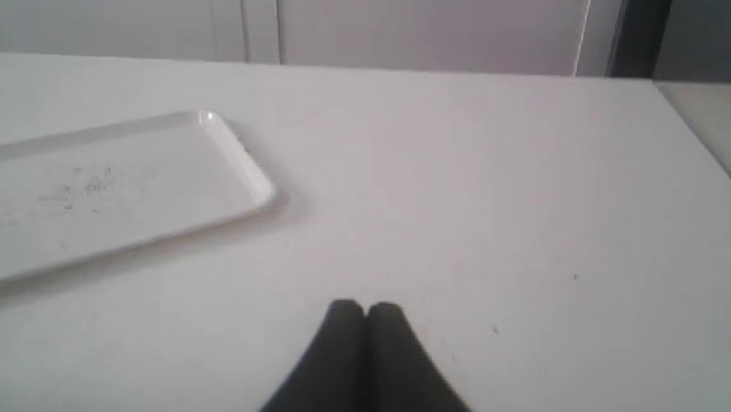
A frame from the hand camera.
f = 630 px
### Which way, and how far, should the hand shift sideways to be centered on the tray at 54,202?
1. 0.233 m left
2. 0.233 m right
1. 0.233 m left

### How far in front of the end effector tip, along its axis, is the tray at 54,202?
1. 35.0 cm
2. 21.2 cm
1. 35.0 cm

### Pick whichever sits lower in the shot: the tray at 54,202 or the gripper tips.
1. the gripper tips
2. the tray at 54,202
1. the gripper tips

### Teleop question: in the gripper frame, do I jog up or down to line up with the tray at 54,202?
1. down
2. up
1. down

